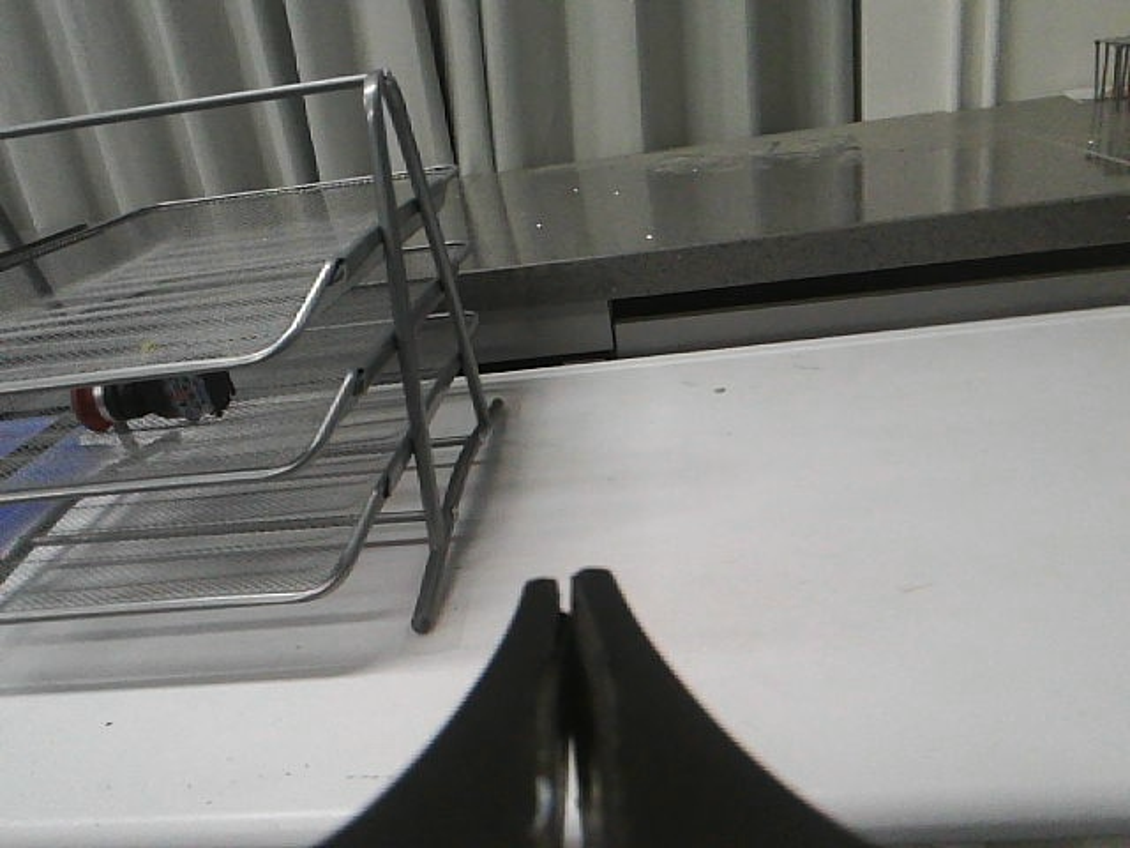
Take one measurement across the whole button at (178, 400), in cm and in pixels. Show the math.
Real size ≈ 8.6 cm
Endpoints: (75, 413), (235, 393)
Size in pixels = √((235 - 75)² + (413 - 393)²) = 161 px
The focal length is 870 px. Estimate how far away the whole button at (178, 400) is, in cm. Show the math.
Depth = focal length · real size / size in pixels = 870 · 8.6 / 161 = 46.5 cm
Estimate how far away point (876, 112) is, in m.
1.190
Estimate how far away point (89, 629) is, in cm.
50.0
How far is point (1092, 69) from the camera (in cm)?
116.1
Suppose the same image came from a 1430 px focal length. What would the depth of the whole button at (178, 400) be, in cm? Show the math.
Depth = focal length · real size / size in pixels = 1430 · 8.6 / 161 = 76.4 cm
